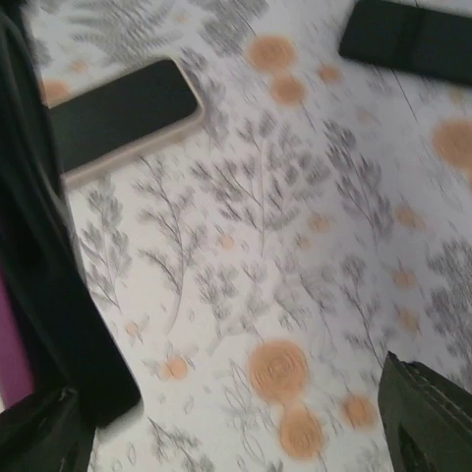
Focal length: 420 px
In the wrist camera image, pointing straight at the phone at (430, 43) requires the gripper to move up.
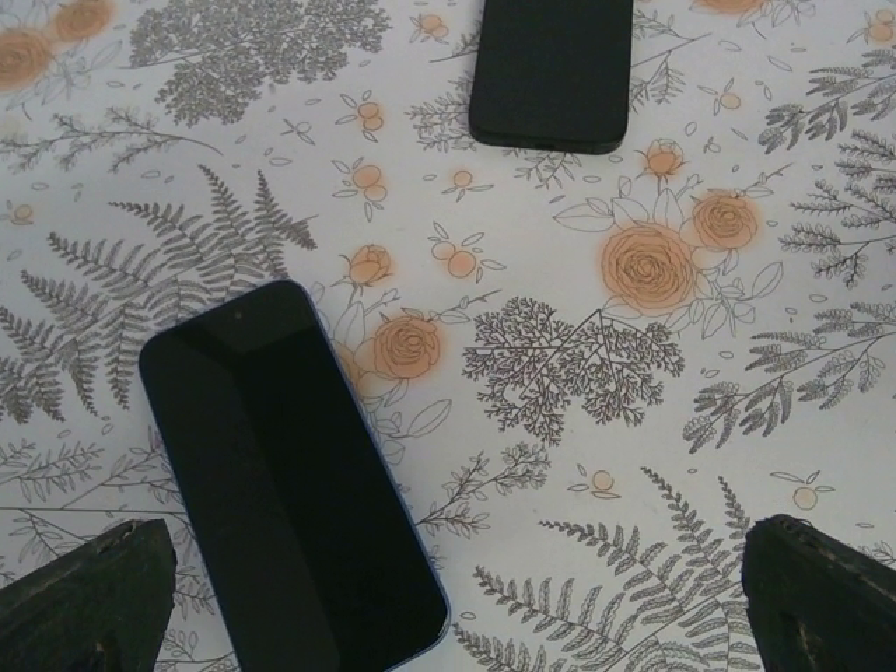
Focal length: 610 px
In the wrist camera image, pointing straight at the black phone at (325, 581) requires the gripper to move down.
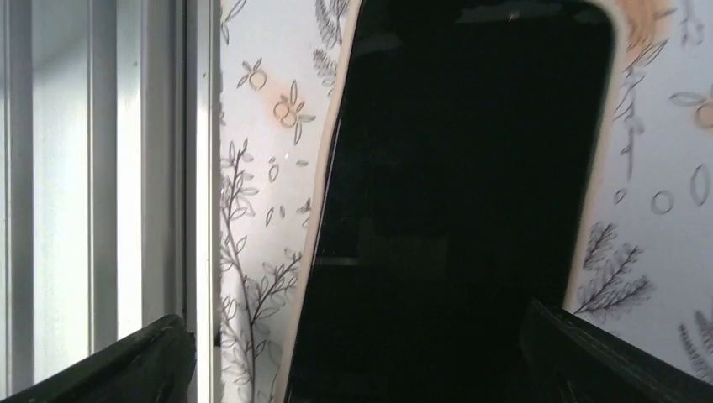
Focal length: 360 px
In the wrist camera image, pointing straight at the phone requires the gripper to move up.
